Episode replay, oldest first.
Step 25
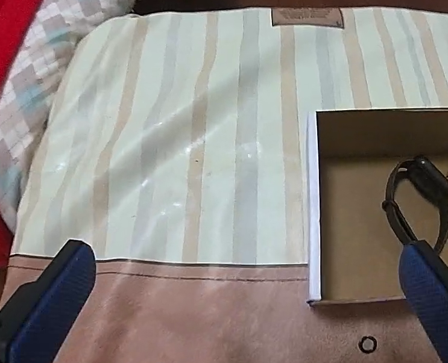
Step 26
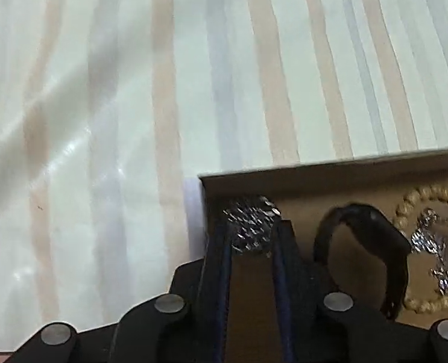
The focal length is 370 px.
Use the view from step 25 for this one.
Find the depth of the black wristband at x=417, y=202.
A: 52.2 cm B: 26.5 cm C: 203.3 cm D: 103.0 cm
B

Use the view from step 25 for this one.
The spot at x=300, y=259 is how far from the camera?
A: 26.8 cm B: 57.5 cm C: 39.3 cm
A

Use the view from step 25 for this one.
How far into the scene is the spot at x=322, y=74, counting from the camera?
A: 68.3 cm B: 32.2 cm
B

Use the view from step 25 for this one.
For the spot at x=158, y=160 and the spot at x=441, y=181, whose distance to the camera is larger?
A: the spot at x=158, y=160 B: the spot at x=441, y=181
A

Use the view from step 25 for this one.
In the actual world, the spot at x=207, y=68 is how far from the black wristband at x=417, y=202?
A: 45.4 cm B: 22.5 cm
B

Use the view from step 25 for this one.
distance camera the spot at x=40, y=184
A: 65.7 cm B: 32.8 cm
B

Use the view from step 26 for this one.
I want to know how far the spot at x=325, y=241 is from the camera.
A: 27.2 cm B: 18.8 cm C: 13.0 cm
B

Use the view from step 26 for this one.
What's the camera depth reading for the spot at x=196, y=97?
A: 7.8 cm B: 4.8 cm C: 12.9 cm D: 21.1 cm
D

